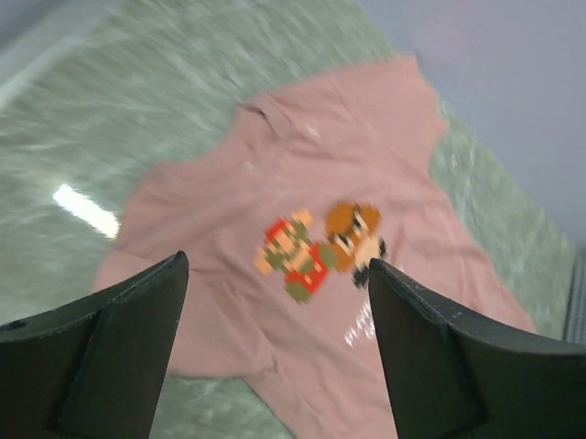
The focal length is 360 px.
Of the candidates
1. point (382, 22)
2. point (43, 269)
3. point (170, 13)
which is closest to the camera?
point (43, 269)

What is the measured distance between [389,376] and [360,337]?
0.363m

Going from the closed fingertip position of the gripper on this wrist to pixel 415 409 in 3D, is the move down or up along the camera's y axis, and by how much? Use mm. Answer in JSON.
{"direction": "down", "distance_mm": 31}

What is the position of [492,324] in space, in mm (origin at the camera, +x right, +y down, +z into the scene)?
(47, 24, 83)

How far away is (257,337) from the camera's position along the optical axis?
39.6 cm

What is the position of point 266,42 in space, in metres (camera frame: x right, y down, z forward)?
(-0.032, -0.236, 0.468)

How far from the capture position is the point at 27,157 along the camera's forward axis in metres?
0.319

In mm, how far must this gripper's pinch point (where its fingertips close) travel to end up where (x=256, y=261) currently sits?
264

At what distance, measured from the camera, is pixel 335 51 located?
0.525 metres

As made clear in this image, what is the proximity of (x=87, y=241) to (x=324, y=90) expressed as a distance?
14.01 inches

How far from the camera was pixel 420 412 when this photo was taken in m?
0.089

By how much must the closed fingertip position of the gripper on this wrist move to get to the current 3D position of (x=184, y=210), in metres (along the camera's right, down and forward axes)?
(-0.108, -0.029, 0.230)

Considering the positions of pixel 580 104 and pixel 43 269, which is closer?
pixel 43 269

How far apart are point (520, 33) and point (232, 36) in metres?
0.404

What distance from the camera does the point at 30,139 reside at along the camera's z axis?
32.2 cm

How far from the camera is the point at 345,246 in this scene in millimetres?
473

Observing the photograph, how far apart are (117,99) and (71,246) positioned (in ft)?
0.509

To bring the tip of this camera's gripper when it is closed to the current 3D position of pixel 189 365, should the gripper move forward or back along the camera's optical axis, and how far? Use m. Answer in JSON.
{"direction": "forward", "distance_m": 0.208}

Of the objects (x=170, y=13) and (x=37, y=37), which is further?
(x=170, y=13)

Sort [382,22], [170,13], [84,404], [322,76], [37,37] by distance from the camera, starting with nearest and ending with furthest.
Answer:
[84,404] < [37,37] < [170,13] < [322,76] < [382,22]

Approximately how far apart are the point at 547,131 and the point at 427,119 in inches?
8.01

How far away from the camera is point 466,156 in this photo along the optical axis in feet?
2.098

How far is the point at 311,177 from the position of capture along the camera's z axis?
1.529 feet

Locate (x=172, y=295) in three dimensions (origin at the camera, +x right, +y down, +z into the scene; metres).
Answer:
(-0.043, 0.027, 0.130)

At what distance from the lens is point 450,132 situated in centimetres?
62.8

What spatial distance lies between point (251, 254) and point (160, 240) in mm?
100

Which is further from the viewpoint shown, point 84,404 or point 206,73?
point 206,73
